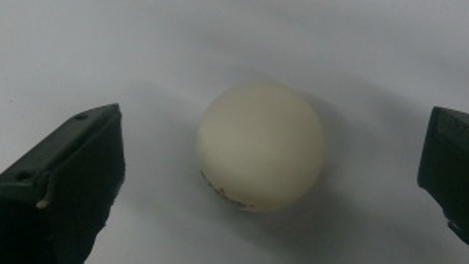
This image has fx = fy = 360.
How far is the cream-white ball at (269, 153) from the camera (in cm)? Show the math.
True span ≈ 3.7 cm
Edge pixels: (215, 99), (307, 191)
Span in the image = √((307 - 215)² + (191 - 99)²) = 130 px
Depth = focal length × true span / span in the image = 360 × 3.7 / 130 = 10.2 cm
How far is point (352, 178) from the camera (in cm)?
12.7
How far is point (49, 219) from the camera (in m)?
0.06
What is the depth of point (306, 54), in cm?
14.0
